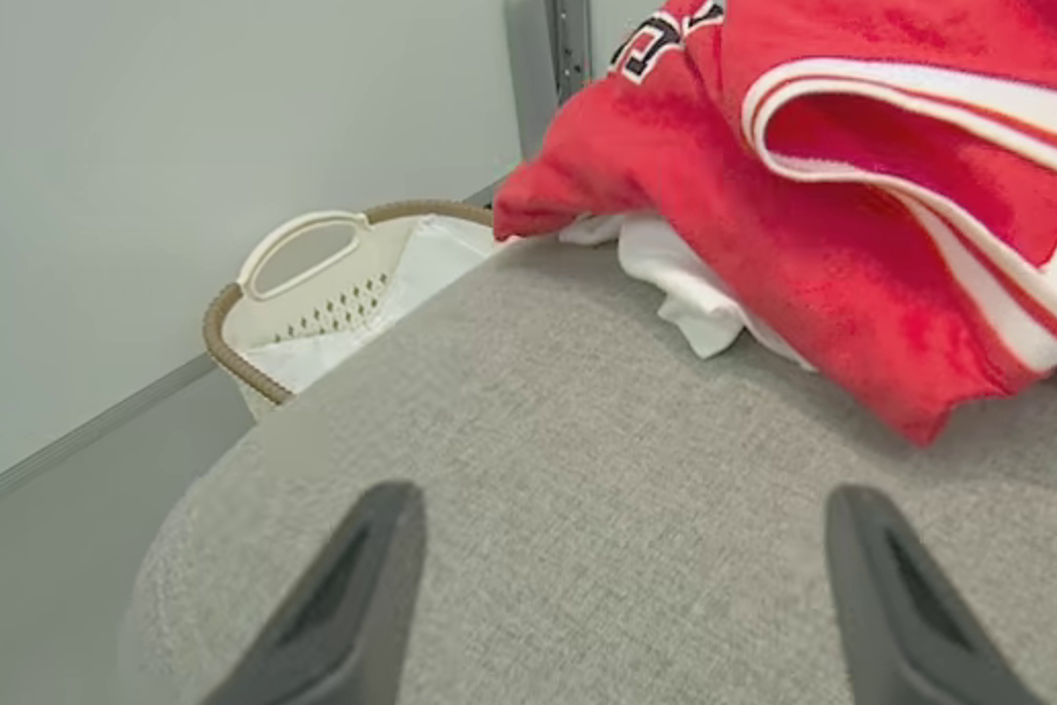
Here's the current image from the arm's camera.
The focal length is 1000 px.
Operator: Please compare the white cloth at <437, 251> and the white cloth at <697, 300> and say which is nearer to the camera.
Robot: the white cloth at <697, 300>
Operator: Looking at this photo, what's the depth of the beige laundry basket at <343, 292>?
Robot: about 77.1 centimetres
